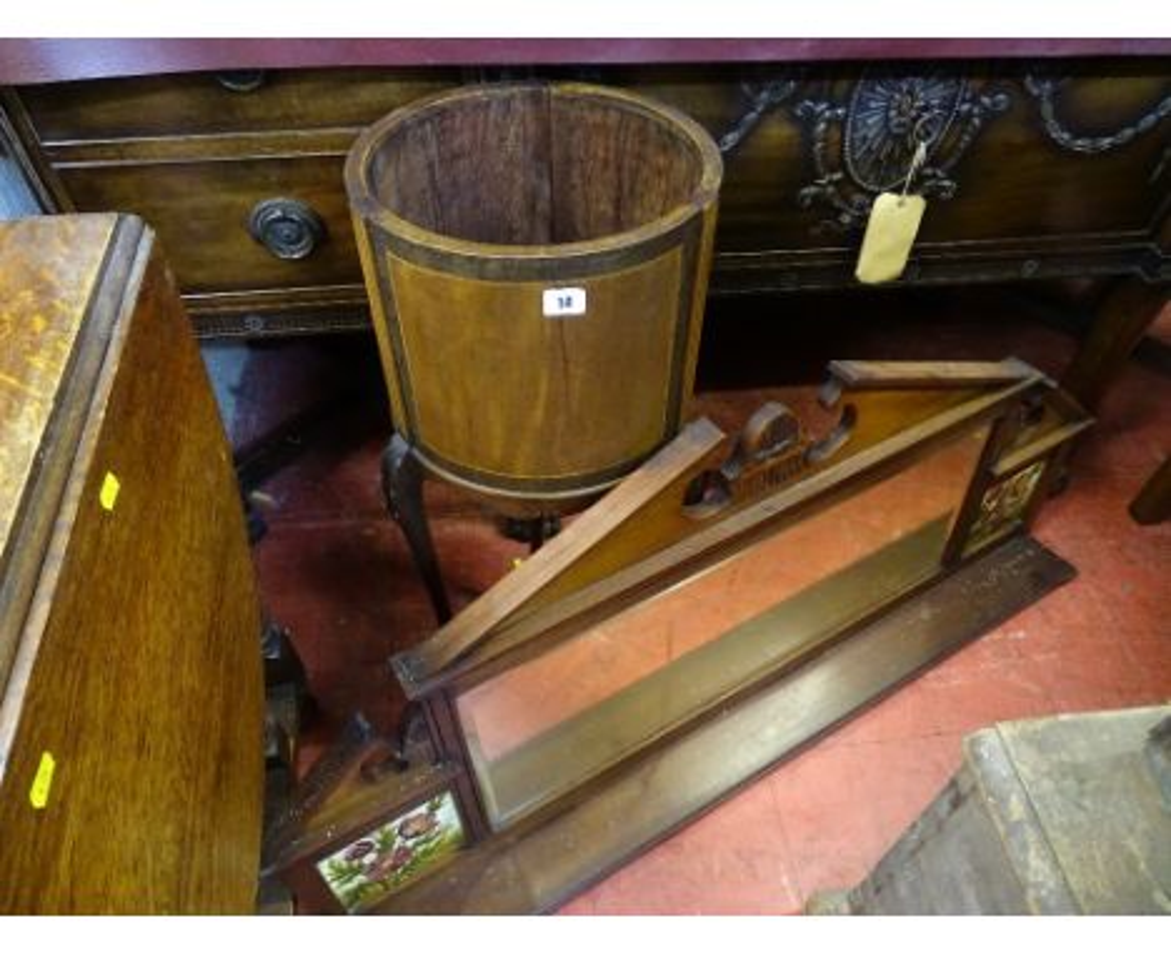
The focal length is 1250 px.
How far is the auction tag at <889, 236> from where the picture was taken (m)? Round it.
1.3
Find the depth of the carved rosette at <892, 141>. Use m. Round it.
1.2
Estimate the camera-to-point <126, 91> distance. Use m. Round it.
1.1
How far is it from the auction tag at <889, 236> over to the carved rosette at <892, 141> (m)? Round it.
0.1
